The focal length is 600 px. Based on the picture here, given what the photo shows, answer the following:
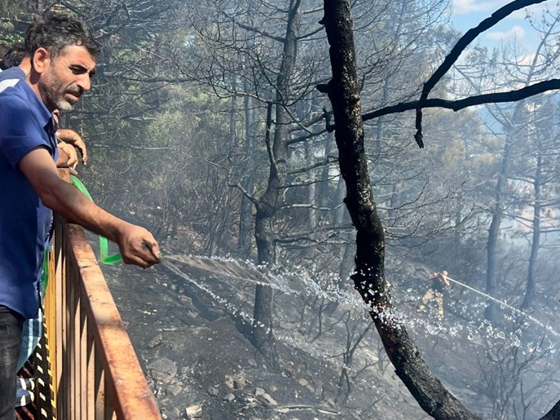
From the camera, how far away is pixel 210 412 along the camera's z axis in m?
8.41

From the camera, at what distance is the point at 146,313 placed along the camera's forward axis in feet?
36.6

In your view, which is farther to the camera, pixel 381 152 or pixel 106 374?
pixel 381 152

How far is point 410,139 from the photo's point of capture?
13.8 meters

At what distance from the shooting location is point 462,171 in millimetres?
29537

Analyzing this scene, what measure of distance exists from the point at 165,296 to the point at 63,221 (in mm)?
10085

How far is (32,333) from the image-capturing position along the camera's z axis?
2425 mm

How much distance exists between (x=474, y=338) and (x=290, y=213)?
9.23 meters

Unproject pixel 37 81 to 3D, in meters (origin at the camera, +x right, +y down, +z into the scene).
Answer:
(-0.86, -0.45, 2.08)

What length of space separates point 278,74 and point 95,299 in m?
8.78

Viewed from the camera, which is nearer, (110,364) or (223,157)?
(110,364)

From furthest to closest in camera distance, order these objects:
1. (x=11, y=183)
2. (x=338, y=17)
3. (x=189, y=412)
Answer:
(x=189, y=412), (x=338, y=17), (x=11, y=183)

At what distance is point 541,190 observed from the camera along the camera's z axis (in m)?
30.4

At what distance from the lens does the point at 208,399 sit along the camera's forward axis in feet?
28.8

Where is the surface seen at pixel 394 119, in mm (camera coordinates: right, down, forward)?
(3852, -3046, 20466)

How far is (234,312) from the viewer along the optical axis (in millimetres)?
12844

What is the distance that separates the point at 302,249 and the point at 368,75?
382cm

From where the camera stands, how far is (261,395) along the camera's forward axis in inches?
367

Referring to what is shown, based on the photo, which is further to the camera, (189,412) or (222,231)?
(222,231)

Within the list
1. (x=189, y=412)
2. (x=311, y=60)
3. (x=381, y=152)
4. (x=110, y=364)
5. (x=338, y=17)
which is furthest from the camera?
(x=381, y=152)

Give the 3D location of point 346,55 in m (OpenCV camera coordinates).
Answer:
(0.30, -0.69, 2.72)

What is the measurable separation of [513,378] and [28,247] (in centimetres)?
1235

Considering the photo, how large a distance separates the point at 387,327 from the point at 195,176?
13.3 meters
